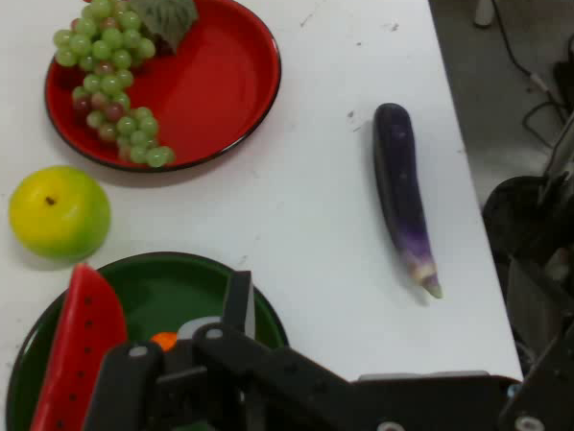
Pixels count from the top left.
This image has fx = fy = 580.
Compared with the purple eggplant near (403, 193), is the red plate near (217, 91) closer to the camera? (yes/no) no
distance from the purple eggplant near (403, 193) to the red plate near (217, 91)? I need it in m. 0.231 meters
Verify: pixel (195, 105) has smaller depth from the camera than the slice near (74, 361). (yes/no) no
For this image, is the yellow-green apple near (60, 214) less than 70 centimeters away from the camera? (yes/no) yes
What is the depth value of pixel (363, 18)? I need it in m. The depth is 0.666 meters.
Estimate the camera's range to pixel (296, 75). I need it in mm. I'd say 628 millimeters.
